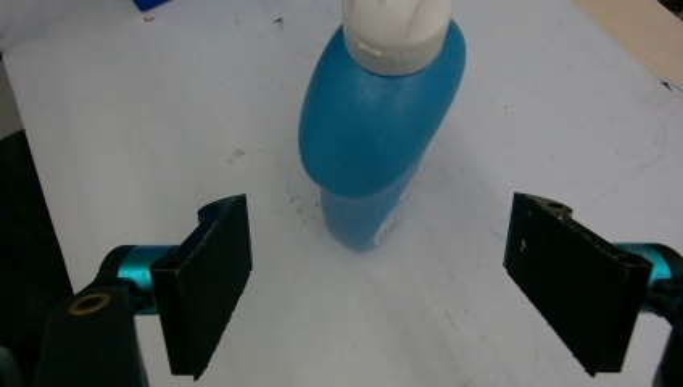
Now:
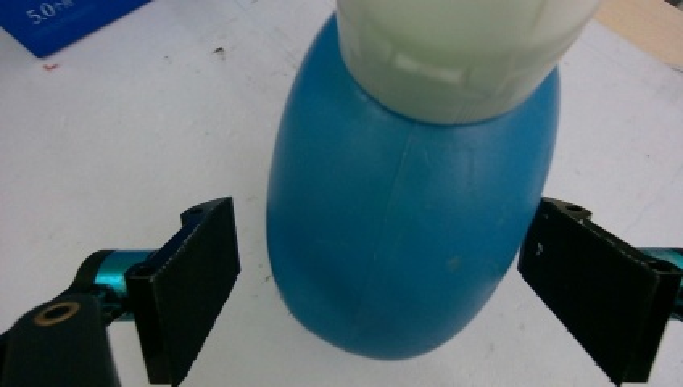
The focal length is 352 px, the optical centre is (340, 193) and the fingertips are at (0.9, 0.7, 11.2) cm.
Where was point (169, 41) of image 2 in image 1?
[241, 7]
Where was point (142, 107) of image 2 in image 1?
[214, 59]
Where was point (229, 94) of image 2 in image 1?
[282, 57]
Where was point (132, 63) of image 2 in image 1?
[210, 23]
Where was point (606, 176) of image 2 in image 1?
[577, 165]
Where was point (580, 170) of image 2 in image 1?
[556, 156]
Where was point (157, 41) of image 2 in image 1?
[231, 6]
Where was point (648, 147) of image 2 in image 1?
[619, 146]
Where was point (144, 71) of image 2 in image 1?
[218, 30]
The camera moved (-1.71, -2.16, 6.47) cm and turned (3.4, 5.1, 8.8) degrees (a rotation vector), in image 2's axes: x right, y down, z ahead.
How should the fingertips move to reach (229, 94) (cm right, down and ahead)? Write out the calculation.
Match in image 1: (282, 57)
Lens distortion: small
With the camera's turn undone = (282, 57) rotated by (-3.4, -5.1, -8.8) degrees = (232, 91)
Parallax in x = 232 - 229 = 3 px, too small to triangulate
Estimated depth ~ 26.3 cm
Right of the camera = (x - centre x) * depth / focal length = (229 - 340) * 26.3 / 352 = -8.3 cm
Down from the camera = (y - centre y) * depth / focal length = (94 - 193) * 26.3 / 352 = -7.4 cm
From the fingertips = (right, down, depth) - fingertips = (-8.3, -7.4, 26.3) - (0.9, 0.7, 11.2) = (-9.2, -8.1, 15.1) cm
Between the fingers? no
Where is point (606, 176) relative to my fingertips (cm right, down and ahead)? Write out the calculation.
Match in image 1: (577, 165)
Lens distortion: small
With the camera's turn undone = (577, 165) rotated by (-3.4, -5.1, -8.8) degrees = (528, 155)
Parallax in x = 528 - 606 = -78 px
Pixels from centre = 528 - 340 = 188 px
Depth = (focal length * move right - pixels from centre * move ahead) / parallax = (352 * (-1.71) - 188 * 6.47) / (-78) = (-601.92 - 1216.36) / (-78) = -1818.28 / (-78) = 23.3 cm
Right of the camera ~ 17.8 cm
Down from the camera ~ -1.1 cm
From the fingertips = (right, down, depth) - fingertips = (17.8, -1.1, 23.3) - (0.9, 0.7, 11.2) = (16.9, -1.8, 12.1) cm
Between the fingers? no
